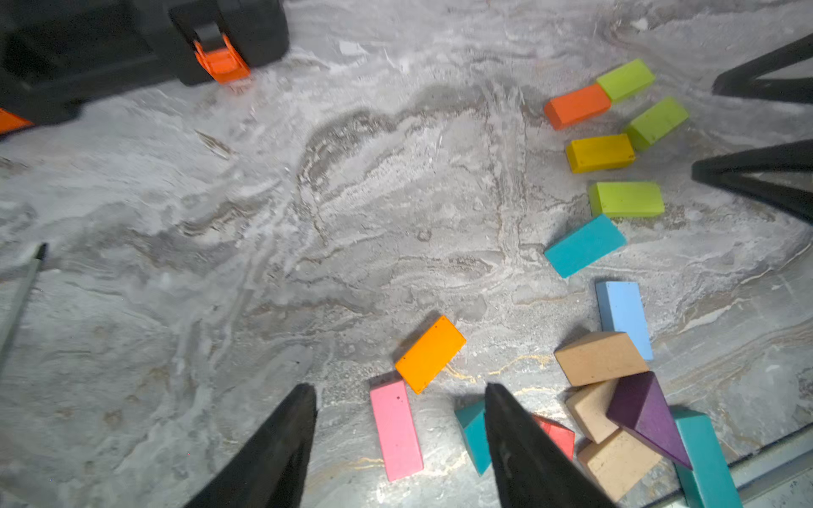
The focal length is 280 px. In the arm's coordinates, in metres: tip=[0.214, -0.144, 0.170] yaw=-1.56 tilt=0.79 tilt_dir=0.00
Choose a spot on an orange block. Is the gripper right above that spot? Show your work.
Orange block: at (585, 103)
Spot straight below the gripper: (398, 365)
Gap right in the image ≈ 0.199 m
Gap up in the image ≈ 0.241 m
Image right, in the arm's axes = (cos(yaw), sin(yaw)) = (cos(-1.56), sin(-1.56)) = (0.011, -1.000)
Image up, in the arm's axes = (-sin(yaw), cos(yaw)) = (1.000, 0.011)
Move = gap right × image right + gap up × image up = 0.199 × (0.011, -1.000) + 0.241 × (1.000, 0.011) = (0.243, -0.196) m
Goal = tip + move = (0.214, -0.144) + (0.243, -0.196) = (0.457, -0.340) m
Length of the move = √(0.243² + (-0.196)²) = 0.312 m
Lined up (within 0.02 m)? 0.312 ≥ 0.02, so no
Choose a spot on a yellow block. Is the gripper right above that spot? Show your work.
Yellow block: at (436, 348)
Spot straight below the gripper: (398, 365)
Gap right in the image ≈ 0.031 m
Gap up in the image ≈ 0.013 m
Image right, in the arm's axes = (cos(yaw), sin(yaw)) = (cos(-1.56), sin(-1.56)) = (0.011, -1.000)
Image up, in the arm's axes = (-sin(yaw), cos(yaw)) = (1.000, 0.011)
Move = gap right × image right + gap up × image up = 0.031 × (0.011, -1.000) + 0.013 × (1.000, 0.011) = (0.013, -0.031) m
Goal = tip + move = (0.214, -0.144) + (0.013, -0.031) = (0.227, -0.175) m
Length of the move = √(0.013² + (-0.031)²) = 0.034 m
Lined up (within 0.02 m)? 0.034 ≥ 0.02, so no
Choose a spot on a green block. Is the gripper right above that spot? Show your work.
Green block: at (653, 124)
Spot straight below the gripper: (398, 365)
Gap right in the image ≈ 0.262 m
Gap up in the image ≈ 0.214 m
Image right, in the arm's axes = (cos(yaw), sin(yaw)) = (cos(-1.56), sin(-1.56)) = (0.011, -1.000)
Image up, in the arm's axes = (-sin(yaw), cos(yaw)) = (1.000, 0.011)
Move = gap right × image right + gap up × image up = 0.262 × (0.011, -1.000) + 0.214 × (1.000, 0.011) = (0.217, -0.260) m
Goal = tip + move = (0.214, -0.144) + (0.217, -0.260) = (0.431, -0.404) m
Length of the move = √(0.217² + (-0.260)²) = 0.339 m
Lined up (within 0.02 m)? 0.339 ≥ 0.02, so no
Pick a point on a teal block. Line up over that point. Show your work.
Teal block: at (597, 238)
Spot straight below the gripper: (398, 365)
Gap right in the image ≈ 0.172 m
Gap up in the image ≈ 0.096 m
Image right, in the arm's axes = (cos(yaw), sin(yaw)) = (cos(-1.56), sin(-1.56)) = (0.011, -1.000)
Image up, in the arm's axes = (-sin(yaw), cos(yaw)) = (1.000, 0.011)
Move = gap right × image right + gap up × image up = 0.172 × (0.011, -1.000) + 0.096 × (1.000, 0.011) = (0.098, -0.171) m
Goal = tip + move = (0.214, -0.144) + (0.098, -0.171) = (0.312, -0.315) m
Length of the move = √(0.098² + (-0.171)²) = 0.197 m
Already lined up (within 0.02 m)? 0.197 ≥ 0.02, so no
